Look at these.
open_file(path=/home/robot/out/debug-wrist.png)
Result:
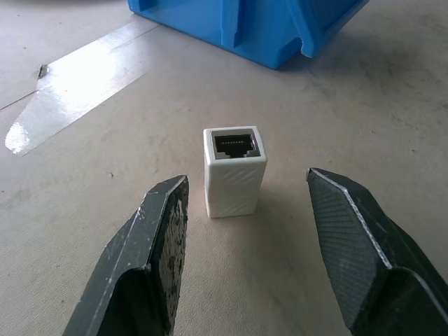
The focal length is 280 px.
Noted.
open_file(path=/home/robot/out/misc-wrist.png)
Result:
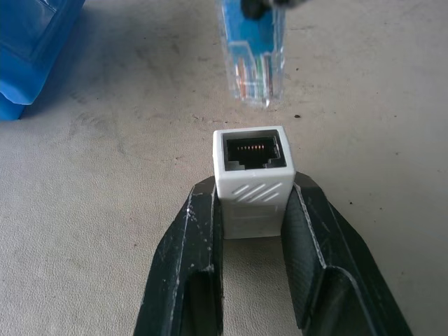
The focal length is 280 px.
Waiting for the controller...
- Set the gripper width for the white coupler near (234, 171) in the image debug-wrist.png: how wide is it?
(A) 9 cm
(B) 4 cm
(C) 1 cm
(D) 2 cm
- D
